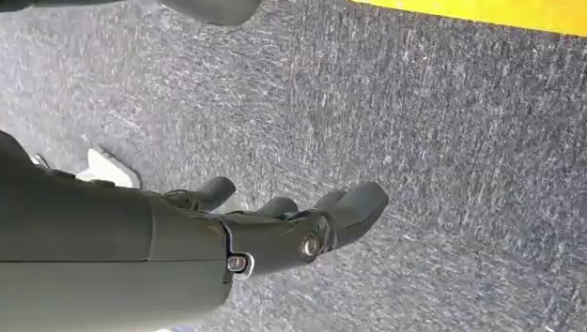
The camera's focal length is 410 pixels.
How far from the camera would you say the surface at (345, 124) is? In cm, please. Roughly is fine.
78 cm.
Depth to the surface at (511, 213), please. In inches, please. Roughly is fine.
25 in.
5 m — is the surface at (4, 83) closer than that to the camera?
Yes.
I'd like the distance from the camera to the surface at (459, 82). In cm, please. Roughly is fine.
63 cm.
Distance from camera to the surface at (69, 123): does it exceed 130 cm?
Yes.
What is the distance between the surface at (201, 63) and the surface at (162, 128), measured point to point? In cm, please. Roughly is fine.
29 cm.
